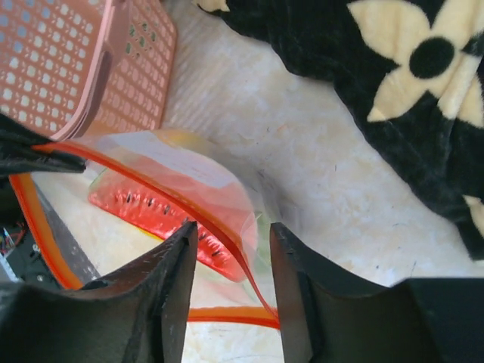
Could you work out how far sideways the hand has to go to line up with the watermelon slice at pixel (115, 193)? (Unit: metres) A rough figure will do. Positive means right.
-0.10
how much further forward from the fingertips to the watermelon slice at pixel (115, 193)
(Unit: metres) A rough figure will do.
0.07
